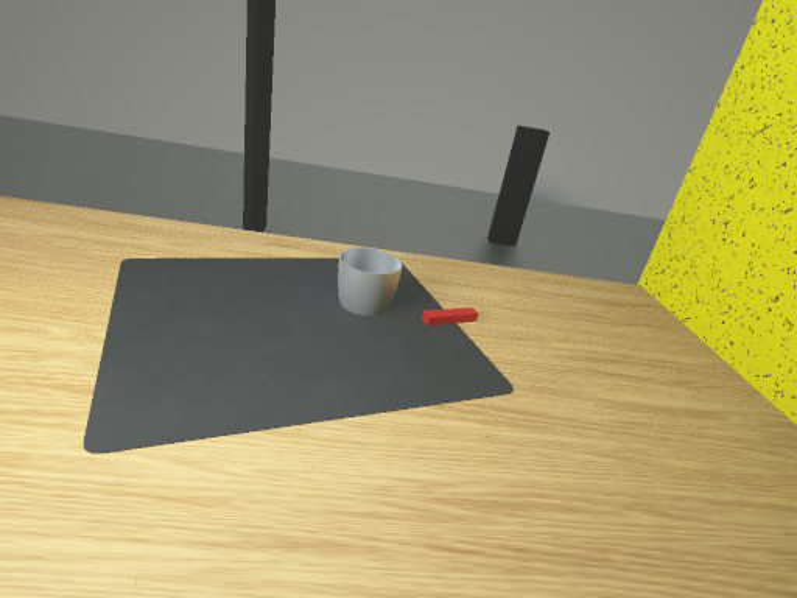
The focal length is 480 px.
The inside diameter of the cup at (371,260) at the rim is 9 centimetres.
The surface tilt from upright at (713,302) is 0°.
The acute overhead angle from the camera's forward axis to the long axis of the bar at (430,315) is 61°.
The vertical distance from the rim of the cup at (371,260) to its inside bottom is 6 centimetres.
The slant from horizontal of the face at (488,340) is 0°.
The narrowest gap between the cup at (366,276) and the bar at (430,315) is 5 centimetres.
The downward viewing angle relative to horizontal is 27°.
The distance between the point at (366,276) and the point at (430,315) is 11 centimetres.
